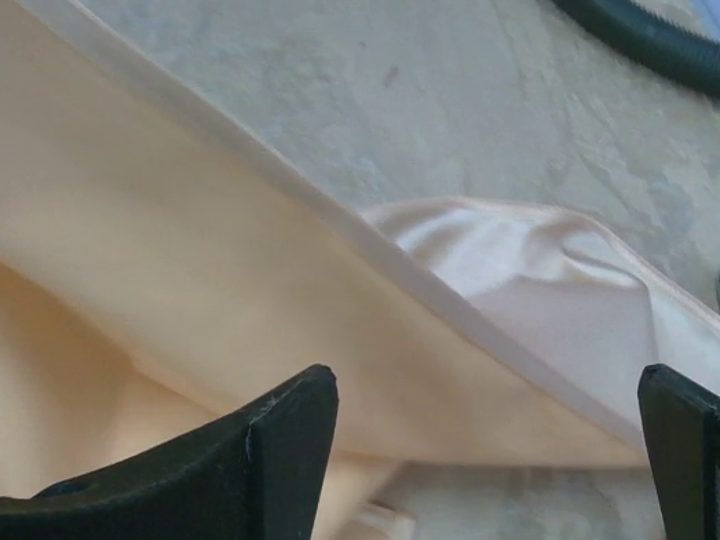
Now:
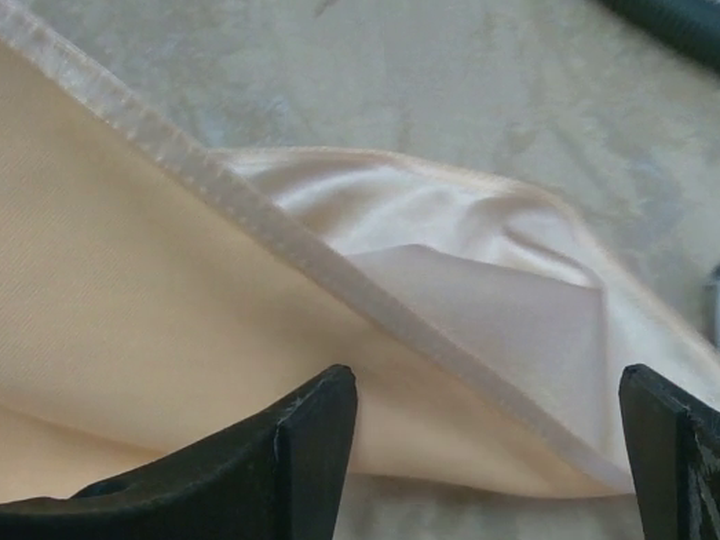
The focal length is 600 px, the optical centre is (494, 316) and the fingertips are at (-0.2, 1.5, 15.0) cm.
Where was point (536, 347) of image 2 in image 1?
[596, 344]
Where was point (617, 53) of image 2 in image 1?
[627, 89]
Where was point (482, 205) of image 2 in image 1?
[538, 231]
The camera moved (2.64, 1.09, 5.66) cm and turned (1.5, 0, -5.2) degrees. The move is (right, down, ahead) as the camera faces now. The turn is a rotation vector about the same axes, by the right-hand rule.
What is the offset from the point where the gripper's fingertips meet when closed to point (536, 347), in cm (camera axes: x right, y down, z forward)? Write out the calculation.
Match in image 1: (596, 344)
Lens distortion: small
Without the rotation = (596, 344) rotated by (-1.5, 0, 5.2) degrees = (593, 369)
Shift in x = 593 − 536 = 57 px
Pixels from centre = 593 − 494 = 99 px
Depth = (focal length × move right − pixels from centre × move ahead) / shift = (600 × 2.64 − 99 × 5.66) / 57 = (1584 − 560.34) / 57 = 1023.66 / 57 = 18.0 cm
Right of the camera = (x − centre x) × depth / focal length = (536 − 494) × 18.0 / 600 = 1.3 cm
Down from the camera = (y − centre y) × depth / focal length = (347 − 316) × 18.0 / 600 = 0.9 cm
Offset = (right, down, depth) − fingertips = (1.3, 0.9, 18.0) − (-0.2, 1.5, 15.0) = (1.5, -0.6, 3.0) cm
Would the fingertips close on that exact spot? no
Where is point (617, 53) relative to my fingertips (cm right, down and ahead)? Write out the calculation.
Match in image 1: (627, 89)
Lens distortion: small
Without the rotation = (627, 89) rotated by (-1.5, 0, 5.2) degrees = (645, 120)
Shift in y = 120 − 53 = 67 px
Pixels from centre = 120 − 316 = -196 px
Depth = (focal length × move down − pixels from centre × move ahead) / shift = (600 × 1.09 − (-196) × 5.66) / 67 = (654 − (-1109.36)) / 67 = 1763.36 / 67 = 26.3 cm
Right of the camera = (x − centre x) × depth / focal length = (617 − 494) × 26.3 / 600 = 5.4 cm
Down from the camera = (y − centre y) × depth / focal length = (53 − 316) × 26.3 / 600 = -11.5 cm
Offset = (right, down, depth) − fingertips = (5.4, -11.5, 26.3) − (-0.2, 1.5, 15.0) = (5.6, -13.0, 11.3) cm
Would the fingertips close on that exact spot? no
